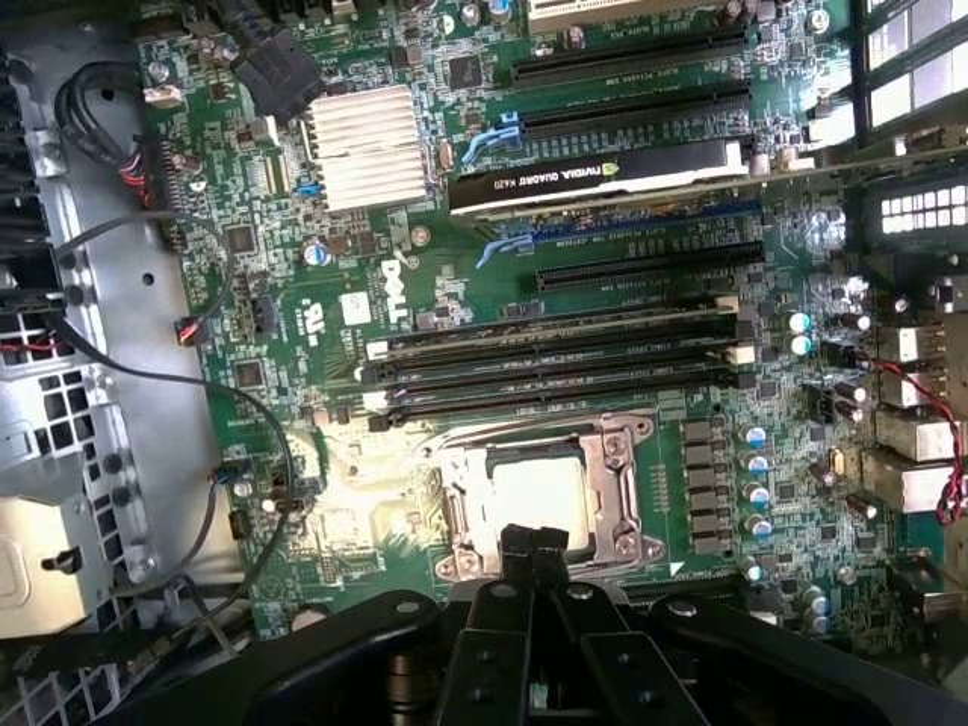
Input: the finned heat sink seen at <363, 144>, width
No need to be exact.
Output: 4 cm wide.
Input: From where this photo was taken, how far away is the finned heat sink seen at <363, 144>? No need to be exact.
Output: Approximately 24 cm.
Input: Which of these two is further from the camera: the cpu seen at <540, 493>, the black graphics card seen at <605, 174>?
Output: That would be the cpu.
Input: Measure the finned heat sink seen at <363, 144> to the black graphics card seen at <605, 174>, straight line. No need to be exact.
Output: About 11 cm, straight-line.
